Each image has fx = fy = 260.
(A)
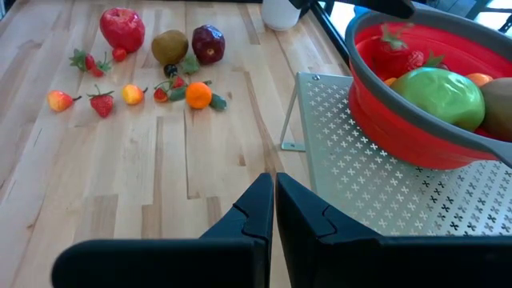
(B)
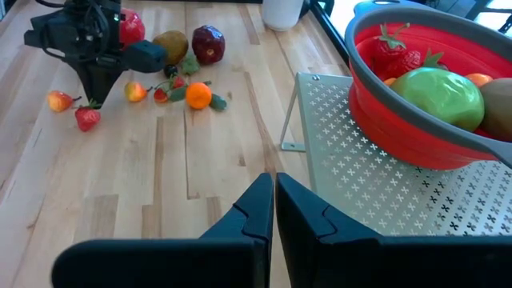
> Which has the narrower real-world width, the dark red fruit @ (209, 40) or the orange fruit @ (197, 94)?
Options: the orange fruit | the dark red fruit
the orange fruit
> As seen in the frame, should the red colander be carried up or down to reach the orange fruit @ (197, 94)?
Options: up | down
up
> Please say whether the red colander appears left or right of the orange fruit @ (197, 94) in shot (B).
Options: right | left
right
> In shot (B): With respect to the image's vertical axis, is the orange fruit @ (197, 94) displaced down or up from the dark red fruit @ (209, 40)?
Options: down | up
down
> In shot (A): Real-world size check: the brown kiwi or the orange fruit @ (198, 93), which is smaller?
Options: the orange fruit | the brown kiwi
the orange fruit
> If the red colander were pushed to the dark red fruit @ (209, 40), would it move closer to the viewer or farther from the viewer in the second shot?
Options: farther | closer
farther
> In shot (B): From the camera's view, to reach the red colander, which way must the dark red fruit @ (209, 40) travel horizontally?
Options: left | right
right
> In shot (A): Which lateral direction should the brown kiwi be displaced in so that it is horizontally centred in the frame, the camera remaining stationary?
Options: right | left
right
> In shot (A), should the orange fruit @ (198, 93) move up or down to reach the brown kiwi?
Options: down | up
up
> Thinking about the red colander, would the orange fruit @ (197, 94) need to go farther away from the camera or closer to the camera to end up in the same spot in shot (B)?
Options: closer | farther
closer
